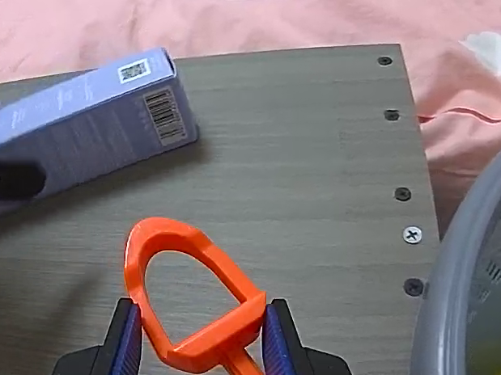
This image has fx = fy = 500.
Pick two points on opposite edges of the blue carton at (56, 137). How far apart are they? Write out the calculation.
Physical span ≈ 5.2 cm
Edge pixels: (39, 91), (75, 185)
Span in the image = √((75 − 39)² + (185 − 91)²) = 101 px
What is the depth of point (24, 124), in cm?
22.9
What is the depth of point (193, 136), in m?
0.25
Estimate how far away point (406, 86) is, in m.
0.25
